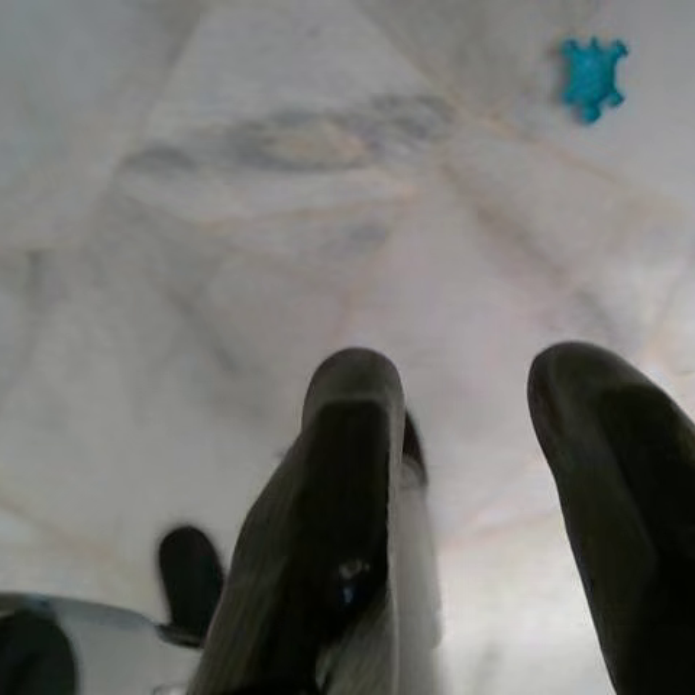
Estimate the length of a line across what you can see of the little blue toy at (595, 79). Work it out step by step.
Real size ≈ 8.7 cm
Endpoints: (594, 38), (597, 119)
Size in pixels = √((597 − 594)² + (119 − 38)²) = 81 px
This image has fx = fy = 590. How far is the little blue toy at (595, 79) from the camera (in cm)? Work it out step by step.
Distance from the camera = focal length × real size / size in pixels = 590 × 8.7 / 81 = 63.4 cm
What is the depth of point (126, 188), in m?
0.67
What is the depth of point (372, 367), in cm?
9.8
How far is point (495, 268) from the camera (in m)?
0.63
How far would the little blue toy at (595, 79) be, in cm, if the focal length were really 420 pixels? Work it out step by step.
Distance from the camera = focal length × real size / size in pixels = 420 × 8.7 / 81 = 45.1 cm
